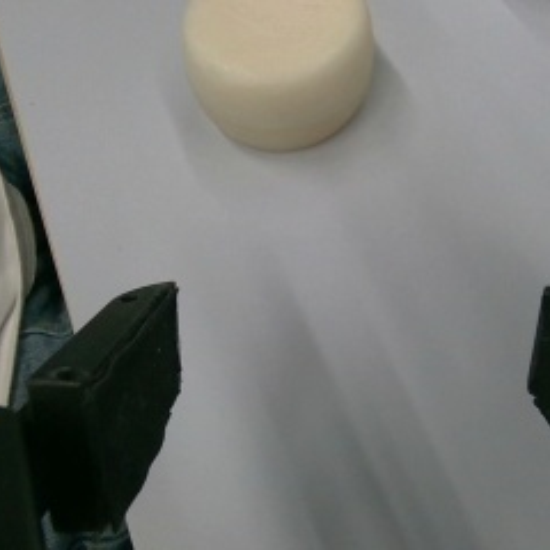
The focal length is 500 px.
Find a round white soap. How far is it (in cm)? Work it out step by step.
Pixel: (278, 51)
Edge pixels: (189, 75), (370, 75)
Size in pixels = 370 - 189 = 181 px
Real size ≈ 6.0 cm
Distance from the camera = focal length × real size / size in pixels = 500 × 6.0 / 181 = 16.6 cm
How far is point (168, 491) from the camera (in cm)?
13.9
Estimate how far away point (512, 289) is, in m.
0.151
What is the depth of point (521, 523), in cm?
12.7
